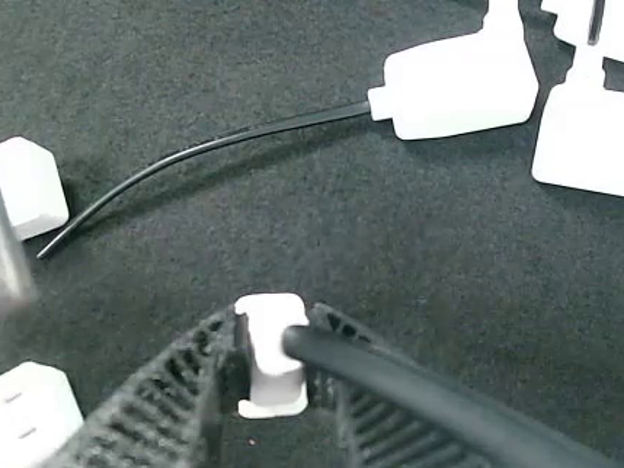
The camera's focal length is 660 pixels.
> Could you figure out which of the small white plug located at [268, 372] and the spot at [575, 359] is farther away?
My answer is the spot at [575, 359].
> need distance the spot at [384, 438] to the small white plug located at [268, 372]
Around 3.5 cm, point to point.
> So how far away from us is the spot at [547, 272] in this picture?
Depth: 21.1 cm.
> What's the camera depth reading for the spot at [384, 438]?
9.5 cm, roughly.
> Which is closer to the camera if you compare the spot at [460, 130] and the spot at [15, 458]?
The spot at [15, 458] is closer to the camera.
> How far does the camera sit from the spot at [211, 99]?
That's 25.2 cm.
